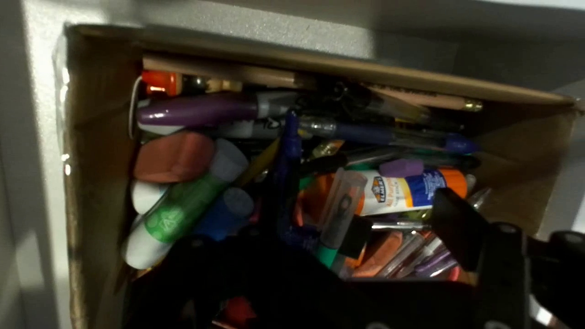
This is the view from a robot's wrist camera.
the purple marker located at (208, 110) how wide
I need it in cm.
1.3 centimeters
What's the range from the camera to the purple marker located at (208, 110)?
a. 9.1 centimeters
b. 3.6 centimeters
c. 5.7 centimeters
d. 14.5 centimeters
d
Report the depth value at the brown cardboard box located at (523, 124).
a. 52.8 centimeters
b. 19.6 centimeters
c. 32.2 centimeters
b
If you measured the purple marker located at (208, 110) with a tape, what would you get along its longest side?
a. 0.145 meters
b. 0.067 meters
b
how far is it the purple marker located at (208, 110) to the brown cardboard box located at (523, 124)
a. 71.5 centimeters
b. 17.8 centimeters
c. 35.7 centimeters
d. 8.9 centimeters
b
